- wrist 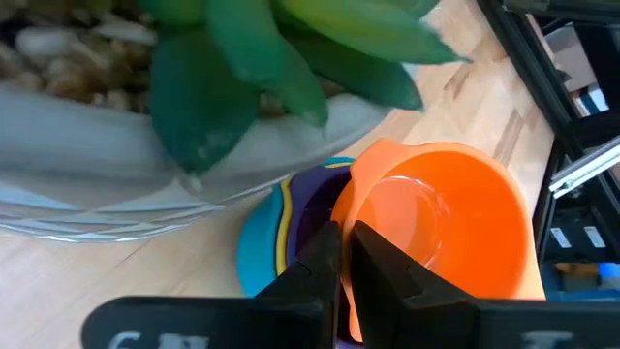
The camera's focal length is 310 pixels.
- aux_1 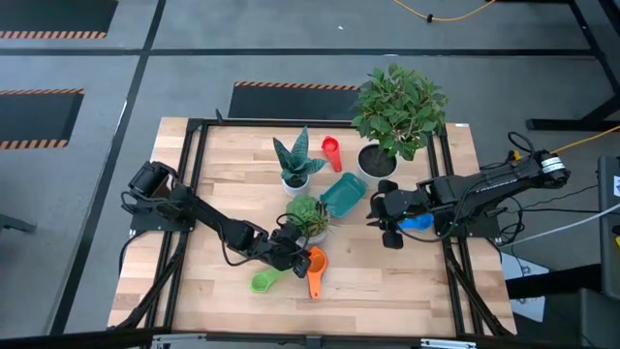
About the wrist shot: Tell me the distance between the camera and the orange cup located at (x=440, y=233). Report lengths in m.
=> The orange cup located at (x=440, y=233) sits about 0.148m away.
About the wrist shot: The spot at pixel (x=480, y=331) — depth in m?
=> Its depth is about 0.036m.
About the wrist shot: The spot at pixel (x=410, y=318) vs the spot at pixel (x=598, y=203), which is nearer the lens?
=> Looks like the spot at pixel (x=410, y=318).
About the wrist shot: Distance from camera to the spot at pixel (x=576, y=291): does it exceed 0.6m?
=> Yes
